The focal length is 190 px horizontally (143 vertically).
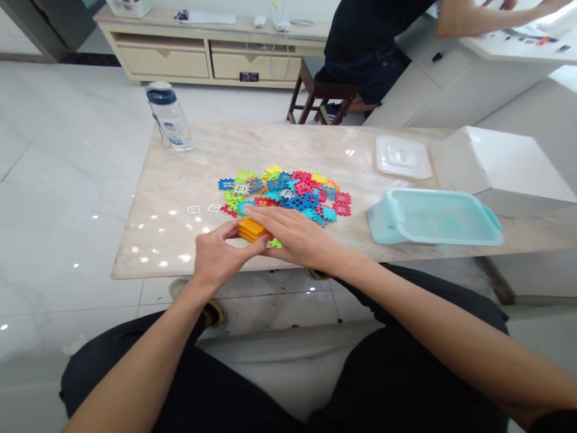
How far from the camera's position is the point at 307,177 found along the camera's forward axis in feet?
1.95

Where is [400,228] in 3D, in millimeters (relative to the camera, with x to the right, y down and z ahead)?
(240, 35, 455)

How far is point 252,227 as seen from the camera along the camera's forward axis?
29.0 cm

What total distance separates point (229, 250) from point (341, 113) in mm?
1317

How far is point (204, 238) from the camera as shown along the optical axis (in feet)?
0.85

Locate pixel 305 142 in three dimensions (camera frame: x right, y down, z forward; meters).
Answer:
(0.060, -0.362, 0.713)

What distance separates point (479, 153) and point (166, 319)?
3.038 ft

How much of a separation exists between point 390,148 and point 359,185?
288 mm

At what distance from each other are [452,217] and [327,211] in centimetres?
32.1

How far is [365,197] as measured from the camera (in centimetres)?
63.3

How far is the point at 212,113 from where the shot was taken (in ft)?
4.45

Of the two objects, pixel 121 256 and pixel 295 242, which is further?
pixel 121 256

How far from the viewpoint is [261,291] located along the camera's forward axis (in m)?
1.59

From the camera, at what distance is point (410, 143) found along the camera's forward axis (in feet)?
2.70

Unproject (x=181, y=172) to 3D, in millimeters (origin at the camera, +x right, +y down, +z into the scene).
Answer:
(-324, -178, 535)

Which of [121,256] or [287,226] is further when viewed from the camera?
[121,256]

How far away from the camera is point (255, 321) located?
774 millimetres

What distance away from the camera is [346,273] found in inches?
10.67

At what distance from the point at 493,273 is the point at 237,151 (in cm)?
146.0

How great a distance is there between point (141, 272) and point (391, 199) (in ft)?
2.03
